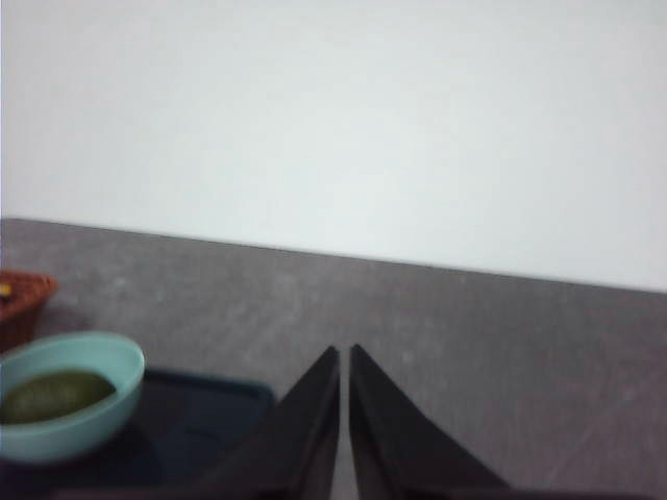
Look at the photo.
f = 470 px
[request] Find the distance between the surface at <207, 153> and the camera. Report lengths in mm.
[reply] Estimated at 769 mm.
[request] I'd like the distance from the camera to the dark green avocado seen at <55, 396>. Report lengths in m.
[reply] 0.340 m or so.
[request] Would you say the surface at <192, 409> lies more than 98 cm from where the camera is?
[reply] No.
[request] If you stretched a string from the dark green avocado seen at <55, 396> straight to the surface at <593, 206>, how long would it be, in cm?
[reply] Looks like 65.9 cm.
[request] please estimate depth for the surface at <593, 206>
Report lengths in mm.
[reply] Maybe 655 mm.
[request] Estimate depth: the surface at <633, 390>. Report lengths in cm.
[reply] Approximately 45.4 cm.
